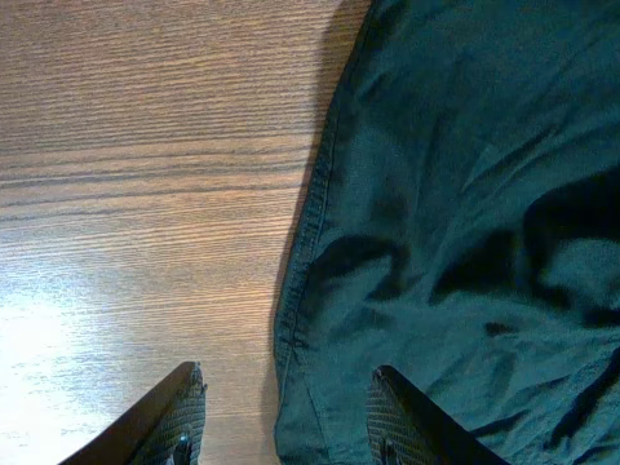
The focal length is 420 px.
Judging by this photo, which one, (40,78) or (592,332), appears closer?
(40,78)

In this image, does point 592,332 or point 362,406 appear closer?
point 592,332

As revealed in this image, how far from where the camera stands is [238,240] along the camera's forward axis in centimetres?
24.0

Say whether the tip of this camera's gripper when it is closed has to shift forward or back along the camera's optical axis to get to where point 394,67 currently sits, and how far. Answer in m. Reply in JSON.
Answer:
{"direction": "forward", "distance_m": 0.089}

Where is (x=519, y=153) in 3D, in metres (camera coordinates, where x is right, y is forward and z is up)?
(0.106, 0.219, 0.040)

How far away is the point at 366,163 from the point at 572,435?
26.9cm

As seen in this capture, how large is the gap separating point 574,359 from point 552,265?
97mm

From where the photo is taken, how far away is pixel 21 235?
0.230 meters

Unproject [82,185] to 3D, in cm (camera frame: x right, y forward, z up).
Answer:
(-12.3, 21.8, 2.5)

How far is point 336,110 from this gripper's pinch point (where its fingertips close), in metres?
0.141

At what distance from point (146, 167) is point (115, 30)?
6.6cm

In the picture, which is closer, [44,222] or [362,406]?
[44,222]

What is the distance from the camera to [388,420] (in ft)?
0.269

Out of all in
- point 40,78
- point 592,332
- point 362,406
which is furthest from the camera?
point 362,406

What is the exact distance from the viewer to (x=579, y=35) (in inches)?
7.54

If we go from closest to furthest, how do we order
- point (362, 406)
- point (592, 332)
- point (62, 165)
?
point (62, 165), point (592, 332), point (362, 406)

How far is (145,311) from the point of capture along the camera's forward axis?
0.261 meters

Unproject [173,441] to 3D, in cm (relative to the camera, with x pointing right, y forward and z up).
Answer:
(-2.5, 7.5, -3.8)

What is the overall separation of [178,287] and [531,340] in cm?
21.6

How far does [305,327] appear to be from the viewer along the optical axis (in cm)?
25.0

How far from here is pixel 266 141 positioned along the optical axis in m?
0.213

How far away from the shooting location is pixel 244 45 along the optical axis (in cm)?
19.2

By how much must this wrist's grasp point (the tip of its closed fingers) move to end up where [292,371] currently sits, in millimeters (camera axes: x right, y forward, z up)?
(-6, 176, -55)

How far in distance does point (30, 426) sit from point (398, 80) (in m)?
0.354

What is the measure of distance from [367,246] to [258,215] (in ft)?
0.202

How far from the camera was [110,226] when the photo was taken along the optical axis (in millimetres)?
231

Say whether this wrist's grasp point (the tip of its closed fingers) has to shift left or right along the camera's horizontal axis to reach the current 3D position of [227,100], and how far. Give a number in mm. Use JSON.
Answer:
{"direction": "left", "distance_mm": 34}
